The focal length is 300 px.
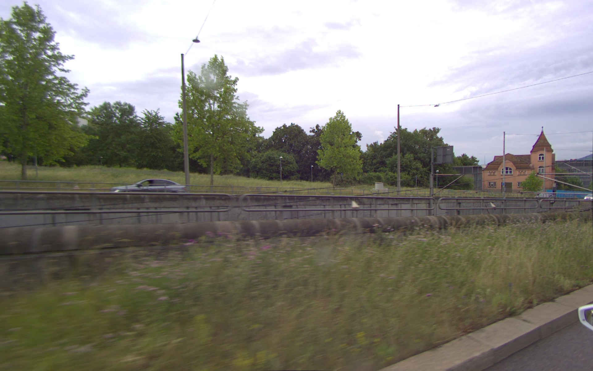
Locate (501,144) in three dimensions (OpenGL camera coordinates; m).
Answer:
(37.11, 7.58, -55.57)

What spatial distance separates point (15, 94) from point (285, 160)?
3482 centimetres

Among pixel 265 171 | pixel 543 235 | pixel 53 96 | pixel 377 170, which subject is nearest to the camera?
pixel 543 235

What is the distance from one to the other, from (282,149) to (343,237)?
57.4 meters

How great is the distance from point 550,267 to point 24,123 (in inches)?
1262

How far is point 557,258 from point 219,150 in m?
28.2

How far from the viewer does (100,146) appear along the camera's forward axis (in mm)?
50472

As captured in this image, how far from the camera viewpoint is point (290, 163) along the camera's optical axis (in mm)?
52312

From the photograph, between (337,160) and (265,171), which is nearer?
(337,160)

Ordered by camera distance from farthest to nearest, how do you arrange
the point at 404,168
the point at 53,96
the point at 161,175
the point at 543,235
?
the point at 404,168 > the point at 161,175 > the point at 53,96 > the point at 543,235

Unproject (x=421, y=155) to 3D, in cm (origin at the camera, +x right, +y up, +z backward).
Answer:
(2731, 698, -6750)

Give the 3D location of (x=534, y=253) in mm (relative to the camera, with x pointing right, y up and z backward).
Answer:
(3898, -1050, -5037)

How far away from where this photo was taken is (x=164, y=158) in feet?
186

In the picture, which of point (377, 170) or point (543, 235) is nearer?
point (543, 235)

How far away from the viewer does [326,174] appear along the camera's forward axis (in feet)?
190

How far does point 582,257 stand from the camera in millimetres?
5715

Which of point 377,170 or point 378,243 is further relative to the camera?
point 377,170

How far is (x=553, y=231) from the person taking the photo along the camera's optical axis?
22.9 ft

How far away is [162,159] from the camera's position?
55.9m

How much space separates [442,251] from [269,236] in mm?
2814

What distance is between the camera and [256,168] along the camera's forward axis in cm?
5219

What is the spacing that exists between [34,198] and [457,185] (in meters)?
72.7

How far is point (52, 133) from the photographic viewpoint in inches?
918
